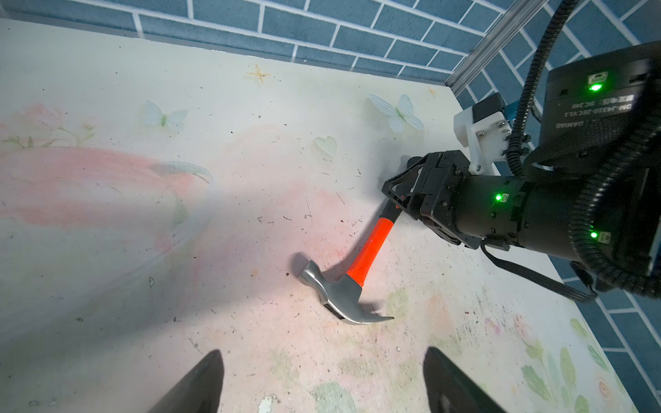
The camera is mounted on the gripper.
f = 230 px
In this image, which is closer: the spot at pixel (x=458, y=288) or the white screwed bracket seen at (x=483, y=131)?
white screwed bracket seen at (x=483, y=131)
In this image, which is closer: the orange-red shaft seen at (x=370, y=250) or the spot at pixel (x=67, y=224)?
spot at pixel (x=67, y=224)
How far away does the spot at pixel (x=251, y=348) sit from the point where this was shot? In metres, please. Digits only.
0.20
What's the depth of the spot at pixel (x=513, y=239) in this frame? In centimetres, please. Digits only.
18
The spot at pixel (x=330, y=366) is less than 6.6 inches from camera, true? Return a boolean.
False
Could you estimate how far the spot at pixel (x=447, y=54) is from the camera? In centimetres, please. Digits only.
50
